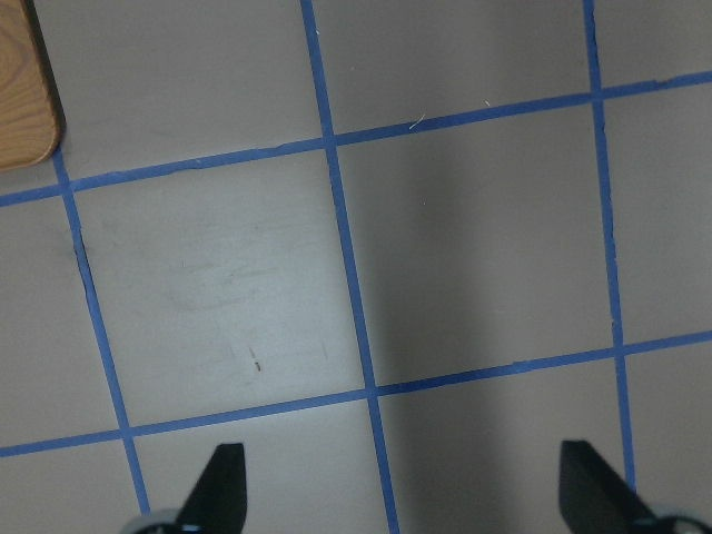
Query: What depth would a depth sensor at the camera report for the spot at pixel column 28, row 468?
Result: Estimated at 50.1 cm.
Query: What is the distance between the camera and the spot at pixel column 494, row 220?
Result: 47.0 cm or so.
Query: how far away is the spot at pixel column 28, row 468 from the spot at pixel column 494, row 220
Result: The distance is about 50.9 cm.
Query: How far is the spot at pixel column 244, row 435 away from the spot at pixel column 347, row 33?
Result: ~38.3 cm
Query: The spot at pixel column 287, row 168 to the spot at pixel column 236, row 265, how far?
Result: Roughly 10.0 cm in a straight line.
